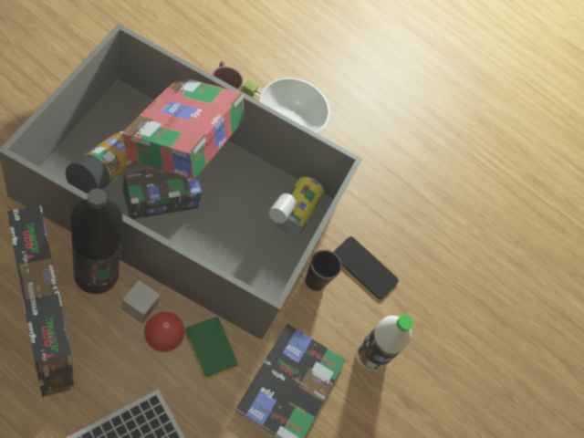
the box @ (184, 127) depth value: 1.4 m
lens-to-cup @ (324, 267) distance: 1.6 m
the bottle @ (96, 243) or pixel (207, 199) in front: The bottle @ (96, 243)
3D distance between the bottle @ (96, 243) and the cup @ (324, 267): 0.5 m
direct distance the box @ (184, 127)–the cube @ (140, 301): 0.4 m
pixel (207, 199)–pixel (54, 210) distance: 0.3 m
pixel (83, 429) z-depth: 1.3 m
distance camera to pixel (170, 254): 1.4 m
